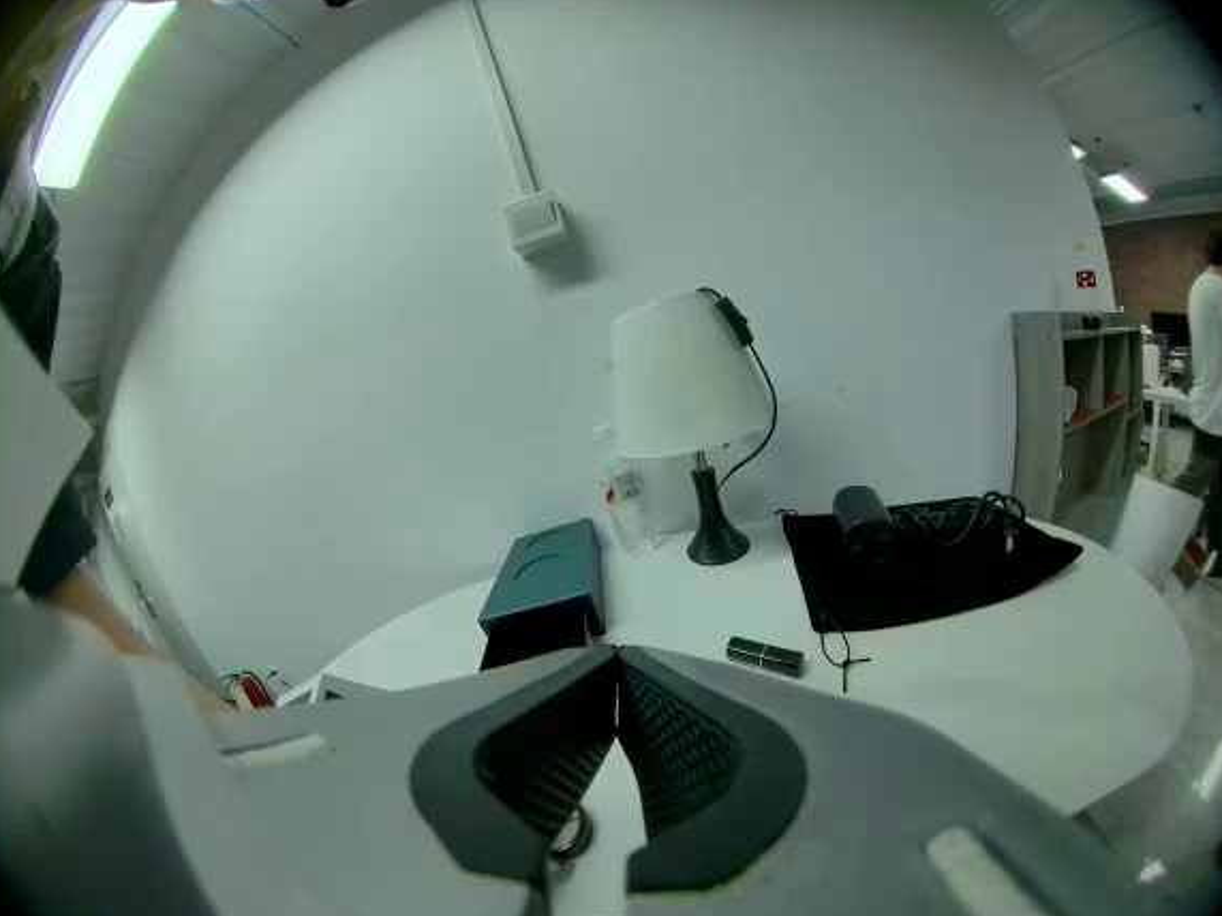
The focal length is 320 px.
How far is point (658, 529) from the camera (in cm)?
58.3
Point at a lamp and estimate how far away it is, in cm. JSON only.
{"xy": [685, 377], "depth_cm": 33.1}
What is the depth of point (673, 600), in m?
0.419
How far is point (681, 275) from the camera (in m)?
0.464
